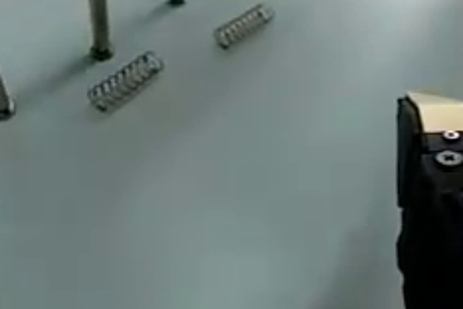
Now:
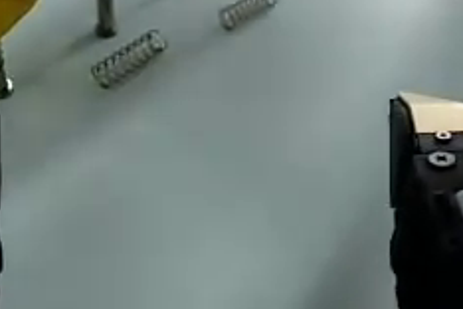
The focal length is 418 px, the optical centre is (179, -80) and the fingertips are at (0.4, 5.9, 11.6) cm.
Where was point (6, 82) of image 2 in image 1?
[8, 103]
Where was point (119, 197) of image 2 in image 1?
[116, 217]
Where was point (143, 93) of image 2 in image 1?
[140, 115]
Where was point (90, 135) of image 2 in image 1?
[87, 158]
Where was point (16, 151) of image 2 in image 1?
[15, 174]
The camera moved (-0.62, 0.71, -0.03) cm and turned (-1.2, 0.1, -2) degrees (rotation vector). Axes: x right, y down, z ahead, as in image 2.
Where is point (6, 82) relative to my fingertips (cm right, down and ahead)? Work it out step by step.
Match in image 1: (8, 103)
Lens distortion: too large to triangulate
Depth ≈ 20.5 cm
Right of the camera ≈ -9.5 cm
Down from the camera ≈ 9.0 cm
Offset = (right, down, depth) - fingertips = (-9.5, 9.0, 20.5) - (0.4, 5.9, 11.6) = (-9.9, 3.1, 8.9) cm
If I closed now, would that point be between the fingertips? no
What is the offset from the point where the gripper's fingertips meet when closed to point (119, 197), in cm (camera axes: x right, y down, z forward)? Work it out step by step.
Match in image 1: (116, 217)
Lens distortion: too large to triangulate
Depth ≈ 15.8 cm
Right of the camera ≈ -2.7 cm
Down from the camera ≈ 12.5 cm
Offset = (right, down, depth) - fingertips = (-2.7, 12.5, 15.8) - (0.4, 5.9, 11.6) = (-3.1, 6.6, 4.2) cm
If I closed now, would that point be between the fingertips? no
